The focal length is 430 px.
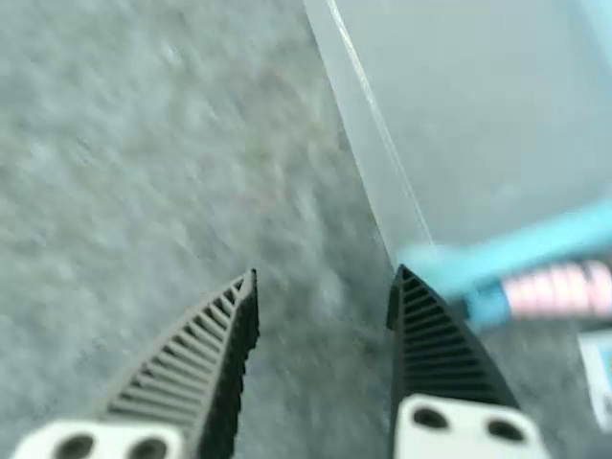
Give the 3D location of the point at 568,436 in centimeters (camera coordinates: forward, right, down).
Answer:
(13.3, 8.1, 6.4)

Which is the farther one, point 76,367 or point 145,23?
point 145,23

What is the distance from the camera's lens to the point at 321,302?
0.477 ft

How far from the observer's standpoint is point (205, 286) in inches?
5.78

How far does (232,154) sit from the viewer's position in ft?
0.515

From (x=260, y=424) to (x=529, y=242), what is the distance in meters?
0.107

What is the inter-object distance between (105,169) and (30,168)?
0.027 metres

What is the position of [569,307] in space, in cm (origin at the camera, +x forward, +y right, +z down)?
(14.1, 8.6, 2.5)

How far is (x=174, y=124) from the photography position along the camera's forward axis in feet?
0.523

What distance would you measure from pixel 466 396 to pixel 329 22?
0.144 meters

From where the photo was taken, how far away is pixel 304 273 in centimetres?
14.8

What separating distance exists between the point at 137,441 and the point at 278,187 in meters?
0.099

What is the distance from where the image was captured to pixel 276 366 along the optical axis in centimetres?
14.2

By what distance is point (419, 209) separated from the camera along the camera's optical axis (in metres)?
0.152

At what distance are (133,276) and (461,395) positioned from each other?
0.363 feet

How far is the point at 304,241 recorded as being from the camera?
0.492ft

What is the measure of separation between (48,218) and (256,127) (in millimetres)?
80

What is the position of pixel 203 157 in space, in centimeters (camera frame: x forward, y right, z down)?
(15.7, -3.7, -2.6)

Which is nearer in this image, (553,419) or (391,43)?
(553,419)

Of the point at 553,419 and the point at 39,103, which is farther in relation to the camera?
the point at 39,103

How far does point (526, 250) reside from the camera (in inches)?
5.76
